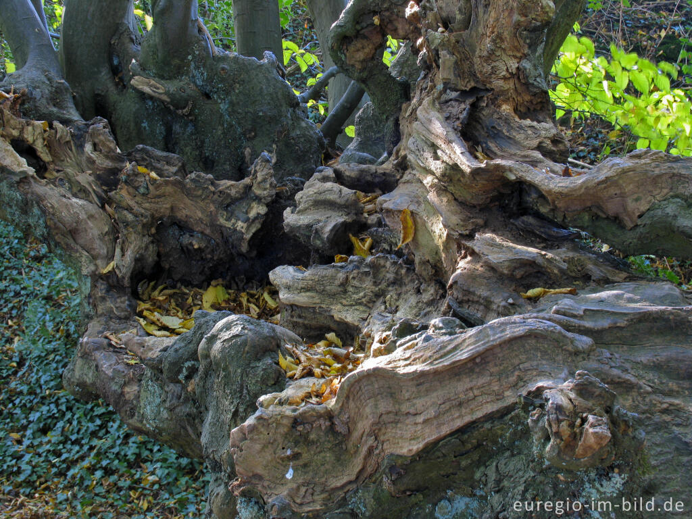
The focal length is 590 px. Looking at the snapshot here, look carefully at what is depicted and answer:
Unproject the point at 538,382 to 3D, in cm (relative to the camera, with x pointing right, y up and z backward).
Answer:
(60, -38, -183)

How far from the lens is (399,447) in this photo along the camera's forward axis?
1976mm

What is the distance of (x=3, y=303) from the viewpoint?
629 cm

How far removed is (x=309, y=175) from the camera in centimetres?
493

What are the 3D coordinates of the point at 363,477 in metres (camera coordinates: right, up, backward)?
(0.06, -0.76, -2.07)

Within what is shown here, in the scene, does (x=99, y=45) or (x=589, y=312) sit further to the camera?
(x=99, y=45)

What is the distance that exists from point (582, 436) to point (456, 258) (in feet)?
4.83

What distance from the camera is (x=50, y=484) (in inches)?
161

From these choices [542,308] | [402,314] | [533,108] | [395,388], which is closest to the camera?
[395,388]

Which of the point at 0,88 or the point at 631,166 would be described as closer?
the point at 631,166

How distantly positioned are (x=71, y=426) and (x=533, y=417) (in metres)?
3.96

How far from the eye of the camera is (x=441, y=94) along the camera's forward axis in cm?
366

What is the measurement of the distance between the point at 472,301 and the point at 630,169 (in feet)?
2.92

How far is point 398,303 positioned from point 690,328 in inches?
55.2

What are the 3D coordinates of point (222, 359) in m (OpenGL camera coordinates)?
(-0.55, -0.45, -2.64)

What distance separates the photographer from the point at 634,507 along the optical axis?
1.74 meters

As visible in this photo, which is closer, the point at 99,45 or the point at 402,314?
the point at 402,314

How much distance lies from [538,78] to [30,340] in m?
4.71

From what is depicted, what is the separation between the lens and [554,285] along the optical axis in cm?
263

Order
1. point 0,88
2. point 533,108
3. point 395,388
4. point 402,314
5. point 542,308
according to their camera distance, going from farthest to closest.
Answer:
point 0,88
point 533,108
point 402,314
point 542,308
point 395,388

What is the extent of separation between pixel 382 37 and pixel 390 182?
41.8 inches

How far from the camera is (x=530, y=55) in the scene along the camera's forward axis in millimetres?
3445

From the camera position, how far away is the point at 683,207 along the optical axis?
251 cm
